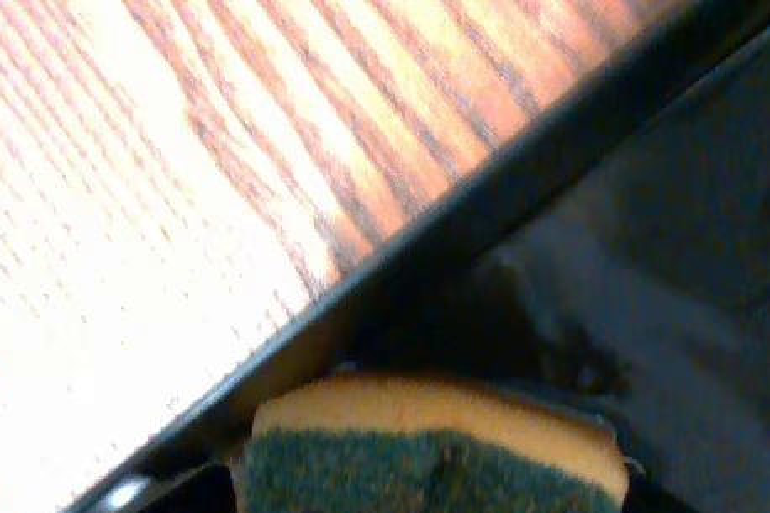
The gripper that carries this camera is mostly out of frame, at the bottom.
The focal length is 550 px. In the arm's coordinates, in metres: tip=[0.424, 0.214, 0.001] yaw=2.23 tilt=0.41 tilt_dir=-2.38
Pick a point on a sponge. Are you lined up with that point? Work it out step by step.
Sponge: pixel (434, 495)
Where the gripper would land: (416, 497)
Offset right in the picture ≈ 0.003 m
Offset up in the picture ≈ 0.009 m
Picture right, in the arm's axes = (cos(yaw), sin(yaw)) = (cos(2.23), sin(2.23)) = (-0.612, 0.790)
Picture up, in the arm's axes = (-sin(yaw), cos(yaw)) = (-0.790, -0.612)
Move = offset right · picture right + offset up · picture up = 0.003 · (-0.612, 0.790) + 0.009 · (-0.790, -0.612) = (-0.009, -0.003) m
Target = tip + move = (0.424, 0.214) + (-0.009, -0.003) = (0.415, 0.211) m
Distance to move = √((-0.009)² + (-0.003)²) = 0.009 m
Lined up (within 0.02 m)? 0.009 < 0.02, so yes
